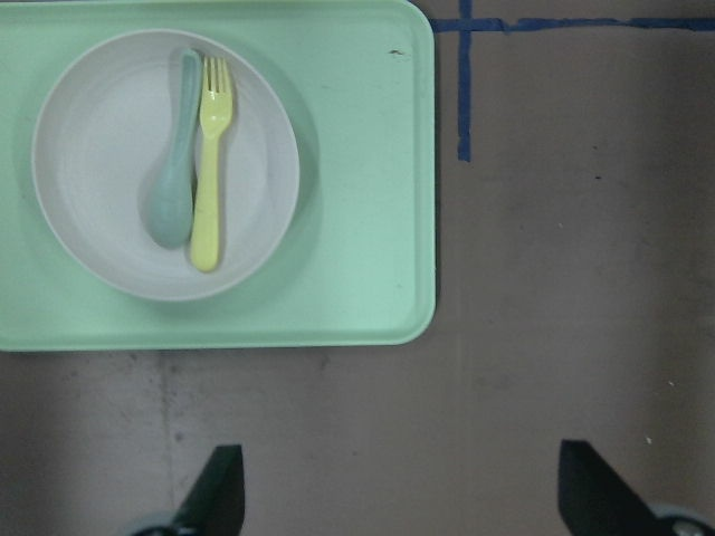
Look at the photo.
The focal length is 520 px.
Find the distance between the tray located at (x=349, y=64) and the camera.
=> 40.5 centimetres
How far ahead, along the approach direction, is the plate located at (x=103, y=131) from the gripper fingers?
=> 25.5 centimetres
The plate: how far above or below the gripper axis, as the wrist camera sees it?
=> Up by 14.0 centimetres
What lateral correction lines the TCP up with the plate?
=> Left by 21.4 centimetres
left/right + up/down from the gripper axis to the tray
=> Left by 2.3 centimetres and up by 19.2 centimetres
